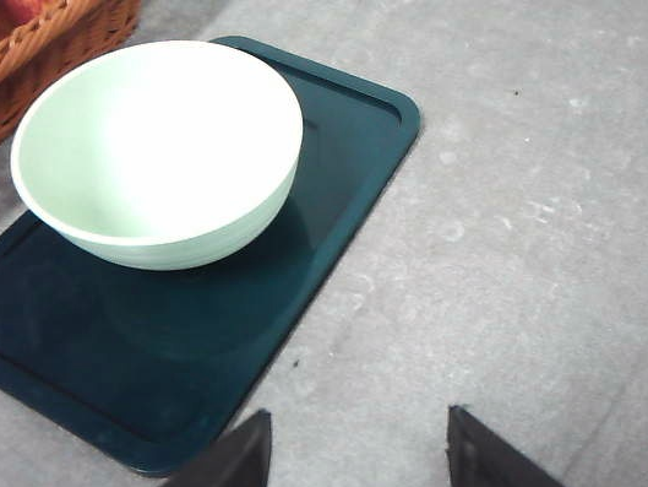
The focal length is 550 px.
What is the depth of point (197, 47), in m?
0.29
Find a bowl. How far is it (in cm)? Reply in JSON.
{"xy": [154, 156], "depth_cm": 30.7}
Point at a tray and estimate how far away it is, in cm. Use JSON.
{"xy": [141, 361], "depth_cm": 26.6}
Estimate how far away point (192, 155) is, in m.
0.31
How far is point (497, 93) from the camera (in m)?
0.37
